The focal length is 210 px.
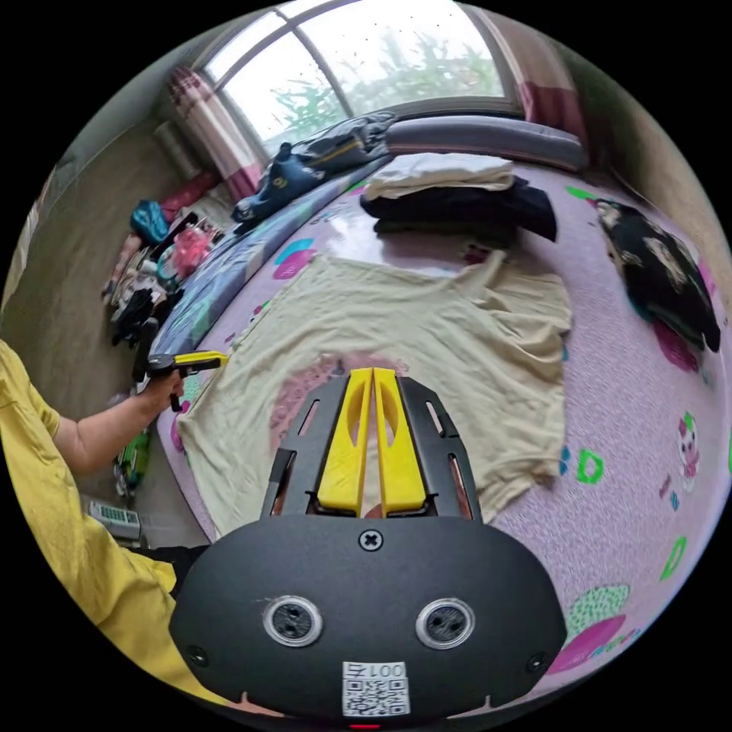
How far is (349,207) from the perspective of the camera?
63.6 cm

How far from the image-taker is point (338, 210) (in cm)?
64.8

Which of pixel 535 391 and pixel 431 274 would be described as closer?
pixel 535 391

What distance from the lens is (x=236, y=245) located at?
2.558 feet

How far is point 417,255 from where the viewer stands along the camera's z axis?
0.383 metres

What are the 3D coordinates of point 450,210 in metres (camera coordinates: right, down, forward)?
(0.154, -0.302, 0.315)

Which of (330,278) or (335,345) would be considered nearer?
(335,345)

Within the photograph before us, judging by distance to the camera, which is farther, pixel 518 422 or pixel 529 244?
pixel 529 244

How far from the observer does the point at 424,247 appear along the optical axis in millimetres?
391

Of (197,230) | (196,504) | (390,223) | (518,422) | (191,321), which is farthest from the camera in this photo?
(197,230)

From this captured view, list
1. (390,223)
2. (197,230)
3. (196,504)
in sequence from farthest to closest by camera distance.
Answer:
(197,230) → (390,223) → (196,504)

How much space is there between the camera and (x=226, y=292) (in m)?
0.569

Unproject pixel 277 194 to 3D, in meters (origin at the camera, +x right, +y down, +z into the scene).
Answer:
(-0.433, -0.846, 0.754)

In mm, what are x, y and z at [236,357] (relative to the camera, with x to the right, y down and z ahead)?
(-301, -33, 436)

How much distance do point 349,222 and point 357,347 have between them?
0.487 meters

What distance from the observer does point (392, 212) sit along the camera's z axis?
0.385 meters

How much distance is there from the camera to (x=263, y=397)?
34.9 cm

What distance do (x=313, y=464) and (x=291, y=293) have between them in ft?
1.596

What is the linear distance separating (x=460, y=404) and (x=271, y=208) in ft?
3.780

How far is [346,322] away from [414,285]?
13.2cm

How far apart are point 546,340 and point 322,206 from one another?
909 mm

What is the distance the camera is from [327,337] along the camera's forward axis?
35.3 cm

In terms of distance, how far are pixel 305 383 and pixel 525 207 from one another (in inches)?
18.68
